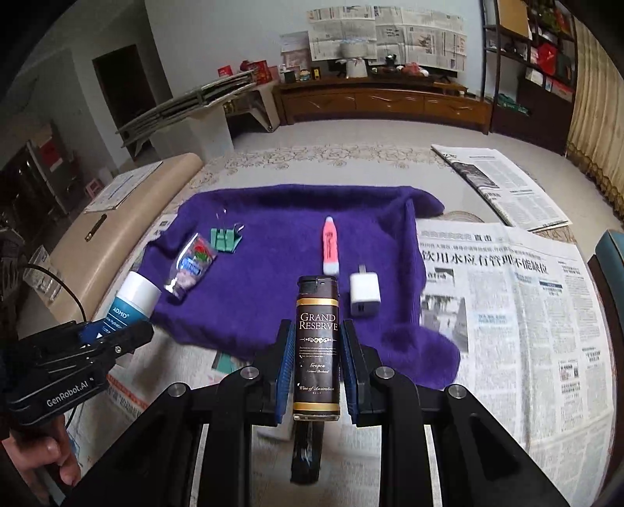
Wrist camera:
Looking from the camera, how much further away is point (206,179) than point (488,245)?
roughly 8.8 in
Looking from the camera, how much further away is point (359,77) than point (344,413)?
roughly 49.0 in
Looking from the camera, how much further away is point (292,303) than the dark lighter @ (317,351)?
roughly 4.9 in
Looking from the camera, how much further away is the purple towel @ (272,281) than point (148,312)?
roughly 4.0 in
Need depth of point (281,341) from the camera.
roughly 3.7 in
